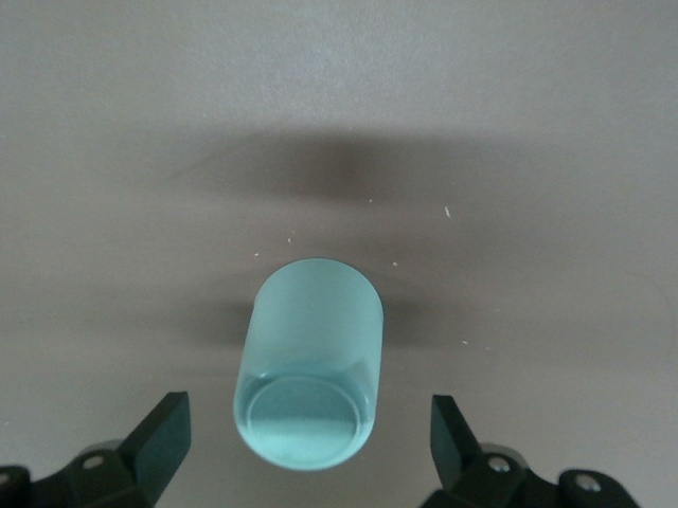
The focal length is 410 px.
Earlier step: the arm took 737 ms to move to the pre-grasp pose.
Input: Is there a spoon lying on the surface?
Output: No, there is no spoon on the surface.
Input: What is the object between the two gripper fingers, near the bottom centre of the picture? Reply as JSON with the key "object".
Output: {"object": "light teal cup"}
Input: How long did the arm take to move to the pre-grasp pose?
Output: 737 ms
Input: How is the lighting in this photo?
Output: The lighting is dim and soft, with blurry shadows on the grey surface.
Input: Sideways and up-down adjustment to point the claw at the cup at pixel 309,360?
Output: 1 millimetre left, then 22 millimetres up
